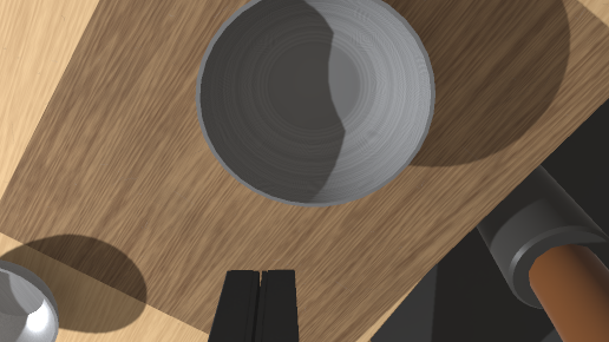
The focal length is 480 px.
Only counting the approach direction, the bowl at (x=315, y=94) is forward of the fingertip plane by 25 centimeters.
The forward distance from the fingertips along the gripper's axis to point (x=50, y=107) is 26 centimeters.
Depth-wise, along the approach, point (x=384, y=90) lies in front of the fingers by 24 centimeters.
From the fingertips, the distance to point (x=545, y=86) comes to 32 centimeters.
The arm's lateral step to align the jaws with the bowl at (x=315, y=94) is 2 centimeters right.
